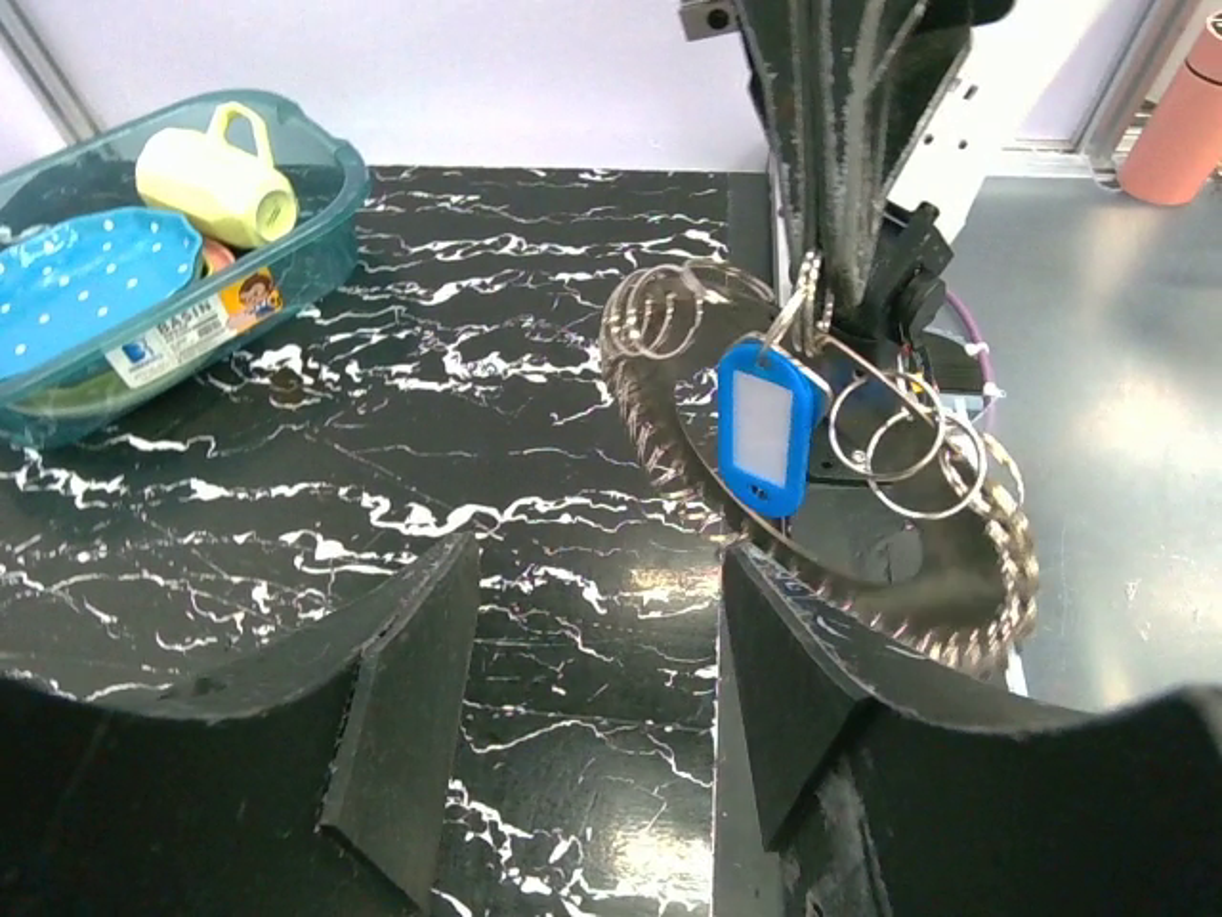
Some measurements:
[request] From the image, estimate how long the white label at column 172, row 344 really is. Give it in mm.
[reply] roughly 83mm
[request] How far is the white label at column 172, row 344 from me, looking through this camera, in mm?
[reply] roughly 532mm
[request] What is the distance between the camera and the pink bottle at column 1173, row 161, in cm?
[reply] roughly 62.0cm
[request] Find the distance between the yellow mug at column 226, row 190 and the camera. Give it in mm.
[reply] roughly 602mm
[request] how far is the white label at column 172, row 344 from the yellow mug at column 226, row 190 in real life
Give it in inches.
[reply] roughly 6.1in
